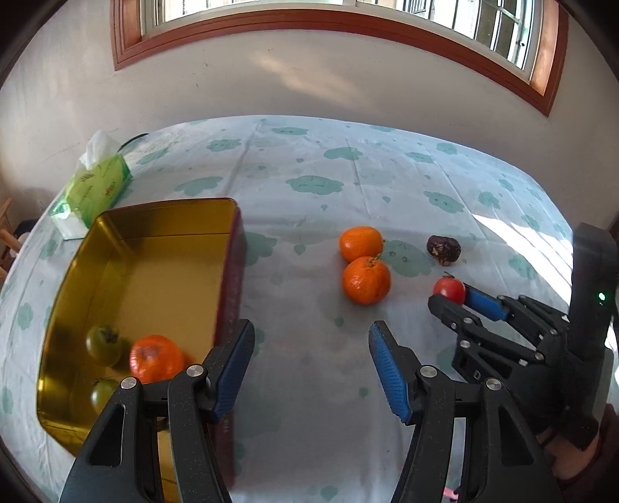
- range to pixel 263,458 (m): 0.121
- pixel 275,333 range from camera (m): 0.179
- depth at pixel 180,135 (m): 0.394
